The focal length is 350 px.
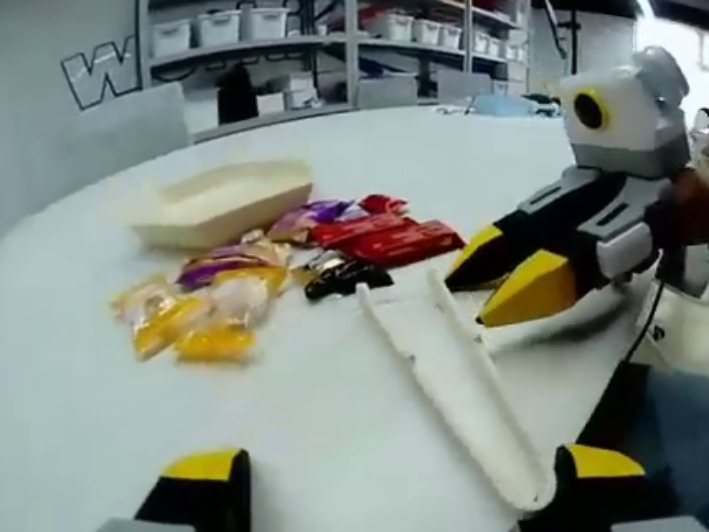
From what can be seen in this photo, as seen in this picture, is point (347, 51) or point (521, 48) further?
point (521, 48)

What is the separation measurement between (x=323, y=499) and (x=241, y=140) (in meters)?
0.980

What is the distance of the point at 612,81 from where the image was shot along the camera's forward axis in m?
0.128

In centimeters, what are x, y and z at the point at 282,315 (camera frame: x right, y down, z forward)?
(-4.3, 2.8, 20.1)

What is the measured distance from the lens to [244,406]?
5.71 inches

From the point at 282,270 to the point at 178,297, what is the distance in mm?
71

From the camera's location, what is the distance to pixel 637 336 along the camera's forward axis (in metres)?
0.156

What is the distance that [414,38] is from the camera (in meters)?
2.669

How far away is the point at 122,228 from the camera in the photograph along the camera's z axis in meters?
0.391

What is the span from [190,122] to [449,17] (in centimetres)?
295.5

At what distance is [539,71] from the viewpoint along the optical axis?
3.958 meters

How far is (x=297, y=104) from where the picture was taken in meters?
2.500

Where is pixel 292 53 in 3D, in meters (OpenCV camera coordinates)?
(-0.589, -1.862, 2.604)

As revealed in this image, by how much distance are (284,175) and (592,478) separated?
1.362 feet

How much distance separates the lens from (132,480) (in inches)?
4.25

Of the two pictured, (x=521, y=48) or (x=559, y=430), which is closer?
(x=559, y=430)

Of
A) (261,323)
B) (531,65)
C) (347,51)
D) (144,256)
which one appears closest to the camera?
(261,323)
